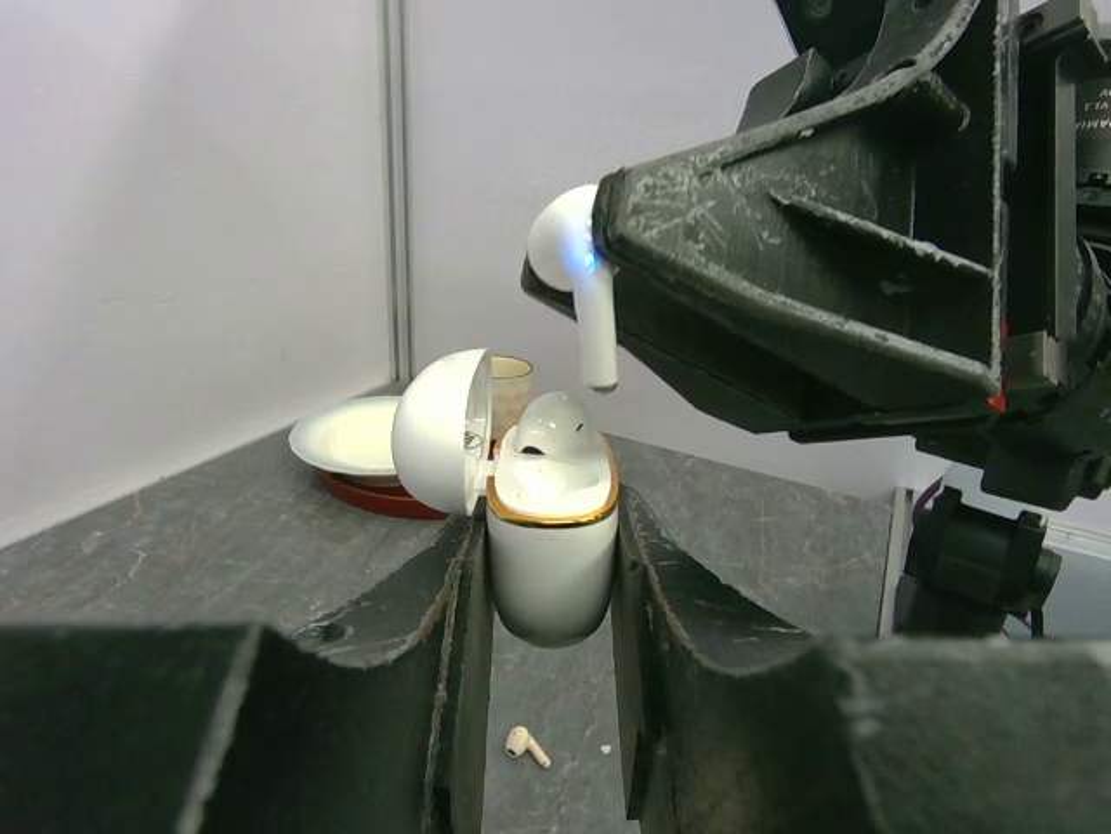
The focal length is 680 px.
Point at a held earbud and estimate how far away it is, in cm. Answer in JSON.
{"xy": [573, 244], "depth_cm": 10.2}
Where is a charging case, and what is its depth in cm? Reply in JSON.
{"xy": [552, 593], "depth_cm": 11.1}
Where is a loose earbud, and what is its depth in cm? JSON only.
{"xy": [523, 744], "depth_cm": 43.1}
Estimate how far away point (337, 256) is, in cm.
92.0
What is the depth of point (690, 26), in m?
0.747
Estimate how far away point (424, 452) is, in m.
0.110
